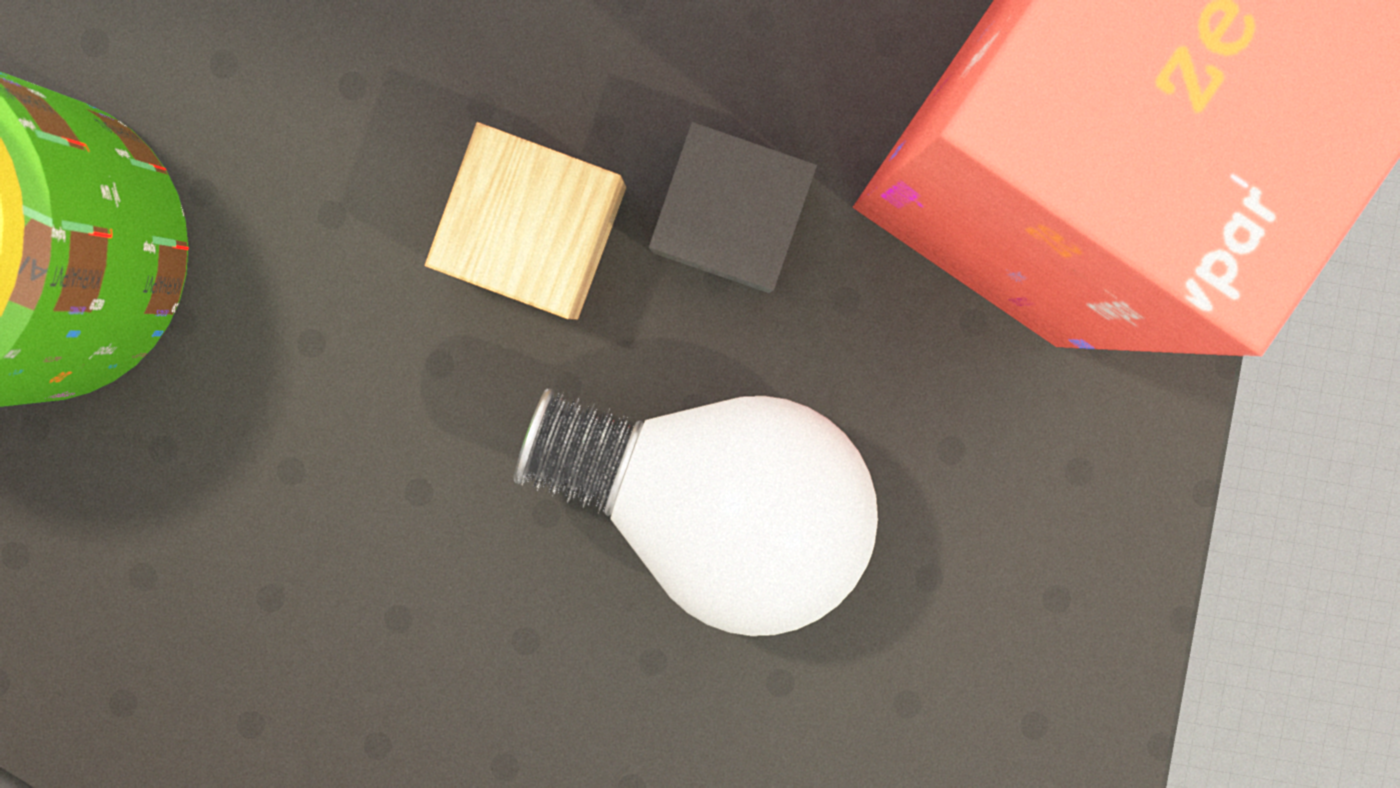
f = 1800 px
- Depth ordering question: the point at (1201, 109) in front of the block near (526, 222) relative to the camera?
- Yes
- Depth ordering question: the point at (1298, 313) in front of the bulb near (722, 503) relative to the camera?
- No
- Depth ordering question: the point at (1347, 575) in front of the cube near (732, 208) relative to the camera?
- No
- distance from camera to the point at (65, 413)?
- 47.8 centimetres
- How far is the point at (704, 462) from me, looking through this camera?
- 42.6 centimetres
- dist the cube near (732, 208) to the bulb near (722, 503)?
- 7.5 centimetres
